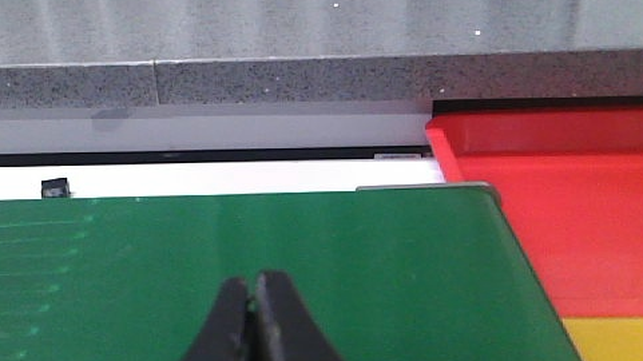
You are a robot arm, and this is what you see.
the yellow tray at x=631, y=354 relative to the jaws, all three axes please Right by 0.183m, down by 0.140m and forward by 0.174m.
